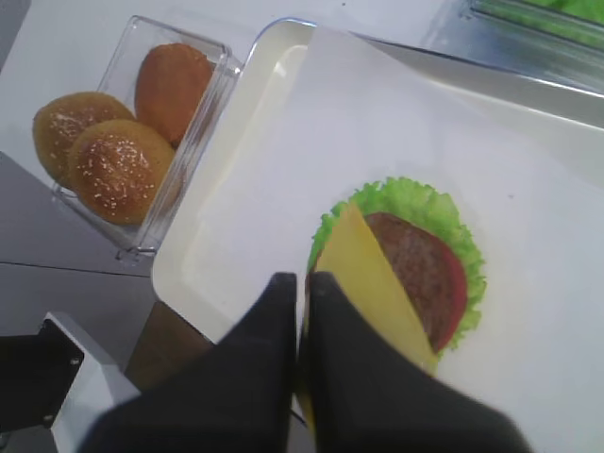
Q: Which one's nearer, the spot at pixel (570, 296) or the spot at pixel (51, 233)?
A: The spot at pixel (570, 296)
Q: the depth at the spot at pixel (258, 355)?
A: 7.6 cm
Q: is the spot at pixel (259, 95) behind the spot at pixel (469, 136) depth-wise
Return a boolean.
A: True
